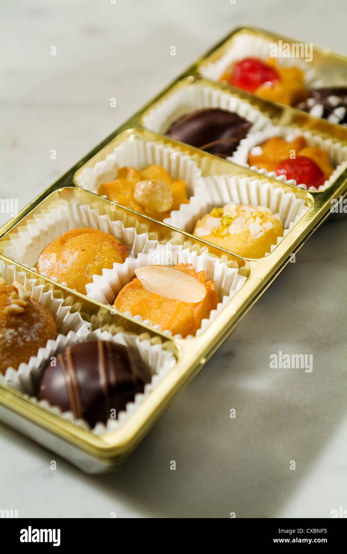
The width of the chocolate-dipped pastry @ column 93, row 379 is 33 millimeters.
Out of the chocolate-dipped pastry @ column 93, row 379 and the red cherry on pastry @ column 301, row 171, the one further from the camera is the red cherry on pastry.
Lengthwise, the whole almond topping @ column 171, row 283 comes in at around 24 millimeters.
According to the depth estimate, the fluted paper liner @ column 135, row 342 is 298 millimeters from the camera.
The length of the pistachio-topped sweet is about 31 millimeters.
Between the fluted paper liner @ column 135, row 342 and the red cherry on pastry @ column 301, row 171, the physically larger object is the fluted paper liner.
